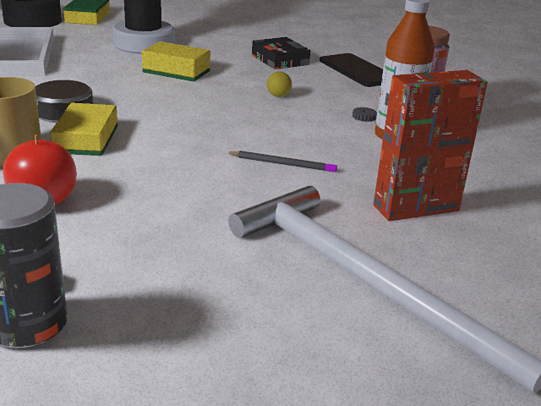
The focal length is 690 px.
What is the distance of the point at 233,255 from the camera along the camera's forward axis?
0.698 meters

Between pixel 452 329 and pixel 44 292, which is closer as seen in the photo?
pixel 44 292

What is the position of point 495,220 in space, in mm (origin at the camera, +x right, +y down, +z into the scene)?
(258, 20, 790)

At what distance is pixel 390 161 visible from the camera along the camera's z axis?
753 mm

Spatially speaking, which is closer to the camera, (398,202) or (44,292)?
(44,292)

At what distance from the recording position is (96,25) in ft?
4.545

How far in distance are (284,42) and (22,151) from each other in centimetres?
64.7

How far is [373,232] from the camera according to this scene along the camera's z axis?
2.469ft

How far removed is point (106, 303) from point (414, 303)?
0.275m

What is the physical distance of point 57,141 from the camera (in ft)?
2.847

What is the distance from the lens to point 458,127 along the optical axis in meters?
0.742

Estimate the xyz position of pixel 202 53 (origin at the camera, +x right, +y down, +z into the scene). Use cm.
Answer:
(-11.3, -24.7, 114.5)

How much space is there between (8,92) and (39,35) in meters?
0.453

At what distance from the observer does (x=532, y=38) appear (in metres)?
1.483

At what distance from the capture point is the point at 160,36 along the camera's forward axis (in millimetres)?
1240

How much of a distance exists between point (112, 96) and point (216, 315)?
55.0cm

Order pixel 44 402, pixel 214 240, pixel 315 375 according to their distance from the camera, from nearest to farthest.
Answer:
pixel 44 402, pixel 315 375, pixel 214 240
